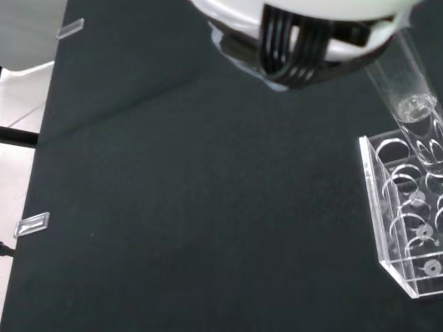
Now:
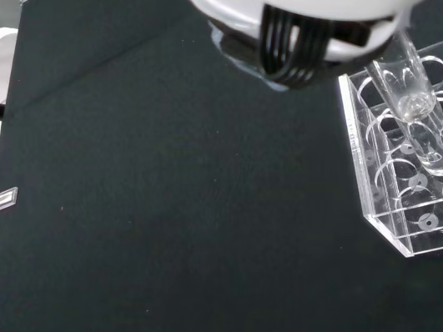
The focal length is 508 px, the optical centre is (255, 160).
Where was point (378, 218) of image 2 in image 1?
[391, 264]
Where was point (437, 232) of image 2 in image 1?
[440, 277]
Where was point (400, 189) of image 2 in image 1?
[409, 239]
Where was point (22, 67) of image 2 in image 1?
[56, 100]
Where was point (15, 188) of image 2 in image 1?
[47, 213]
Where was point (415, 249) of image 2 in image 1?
[420, 292]
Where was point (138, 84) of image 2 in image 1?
[169, 124]
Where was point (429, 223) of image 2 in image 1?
[433, 268]
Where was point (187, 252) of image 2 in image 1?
[210, 283]
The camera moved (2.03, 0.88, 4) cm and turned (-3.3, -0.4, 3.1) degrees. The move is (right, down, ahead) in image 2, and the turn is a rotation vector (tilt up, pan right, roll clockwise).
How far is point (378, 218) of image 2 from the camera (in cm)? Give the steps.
Match in image 1: (391, 264)
Lens distortion: small
Corrected for the turn = (391, 264) rotated by (3.3, 0.4, -3.1) degrees = (398, 227)
Shift in x = 398 - 378 = 20 px
Pixels from centre = 398 - 255 = 143 px
Depth = (focal length · move right - pixels from centre · move ahead) / shift = (508 · 2.03 - 143 · 4) / 20 = (1031.24 - 572) / 20 = 459.24 / 20 = 23.0 cm
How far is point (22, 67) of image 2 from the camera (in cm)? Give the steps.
Match in image 1: (56, 100)
Lens distortion: small
Corrected for the turn = (56, 100) rotated by (3.3, 0.4, -3.1) degrees = (55, 81)
Shift in x = 55 - 22 = 33 px
Pixels from centre = 55 - 255 = -200 px
Depth = (focal length · move right - pixels from centre · move ahead) / shift = (508 · 2.03 - (-200) · 4) / 33 = (1031.24 - (-800)) / 33 = 1831.24 / 33 = 55.5 cm
